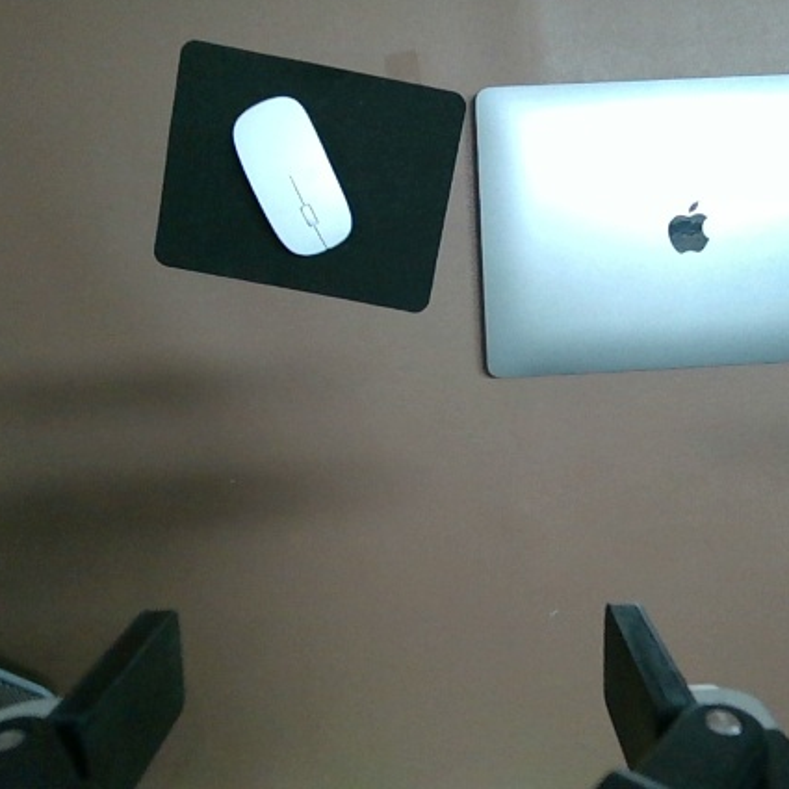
**How far must I translate sideways so my jaws align with the closed laptop @ (680, 225)? Answer in a sentence.**
Taken left-right from the claw, the closed laptop @ (680, 225) is located 18.5 centimetres to the right.

**The closed laptop @ (680, 225) — depth? Answer in a sentence.**
Along the camera's viewing axis, the closed laptop @ (680, 225) is 52.8 centimetres out.

